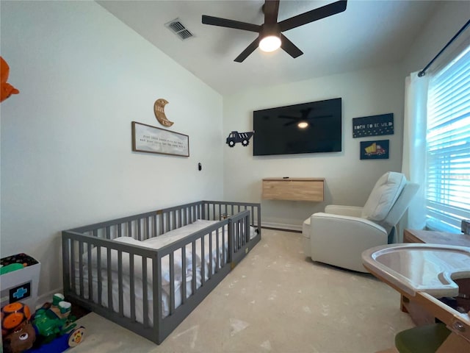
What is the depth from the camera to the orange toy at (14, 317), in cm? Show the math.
Opposite edges: (7, 304), (7, 334)
Actual size across the line of sight ≈ 16.1 cm
Size in the image = 334 - 304 = 30 px
Focal length ≈ 190 px
Distance from the camera = focal length * actual size / size in the image = 190 * 16.1 / 30 = 102.0 cm
